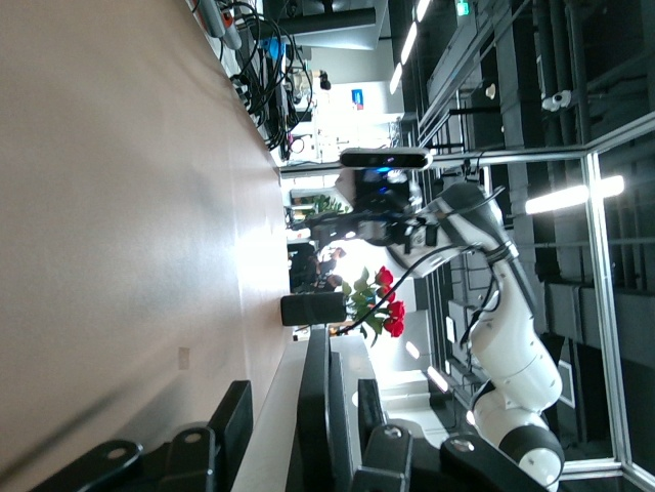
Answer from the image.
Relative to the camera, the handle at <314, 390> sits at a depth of 17.3 cm.
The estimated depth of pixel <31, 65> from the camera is 23.3 cm.
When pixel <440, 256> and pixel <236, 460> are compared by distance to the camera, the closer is pixel <236, 460>.
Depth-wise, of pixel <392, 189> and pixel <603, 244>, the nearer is pixel <392, 189>.
